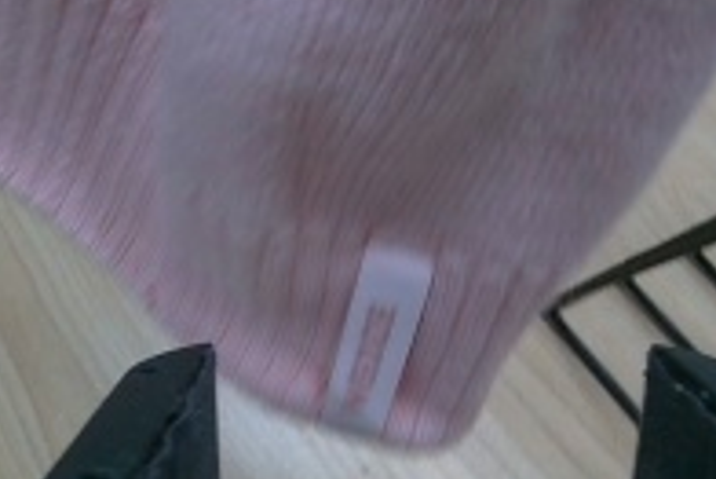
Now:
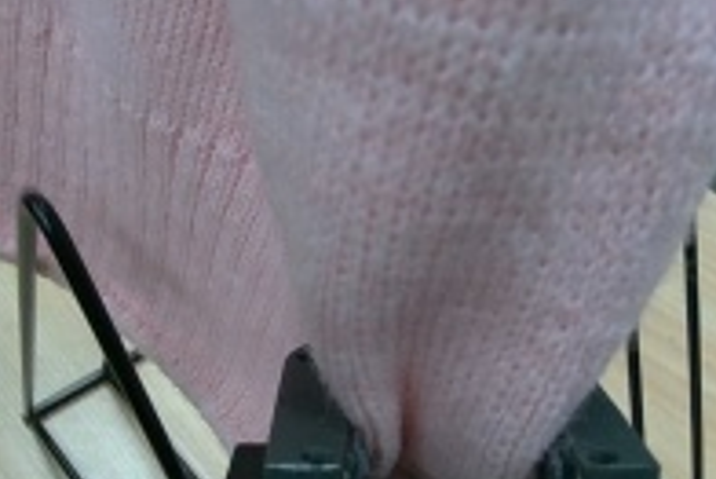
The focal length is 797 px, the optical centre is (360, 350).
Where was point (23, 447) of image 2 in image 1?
[542, 340]
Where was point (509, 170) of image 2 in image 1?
moved
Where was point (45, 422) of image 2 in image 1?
[559, 316]
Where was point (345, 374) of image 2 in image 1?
moved
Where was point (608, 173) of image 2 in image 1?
moved
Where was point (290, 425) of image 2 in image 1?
on the gripper
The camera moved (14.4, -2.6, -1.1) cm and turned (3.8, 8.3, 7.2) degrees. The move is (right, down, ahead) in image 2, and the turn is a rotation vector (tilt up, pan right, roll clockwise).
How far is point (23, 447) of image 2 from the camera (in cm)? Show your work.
In image 1: (542, 340)
Lens distortion: small
Corrected for the turn = (542, 340) rotated by (-3.8, -8.3, -7.2) degrees = (425, 377)
Parallax in x = 425 - 23 = 402 px
Pixels from centre = 425 - 360 = 65 px
Depth = (focal length * move right - pixels from centre * move ahead) / parallax = (797 * 14.4 - 65 * (-1.1)) / 402 = (11476.8 - (-71.5)) / 402 = 11548.3 / 402 = 28.7 cm
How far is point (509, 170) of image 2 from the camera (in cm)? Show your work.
In image 1: it moved, so can't triangulate
Depth ≈ 6.7 cm
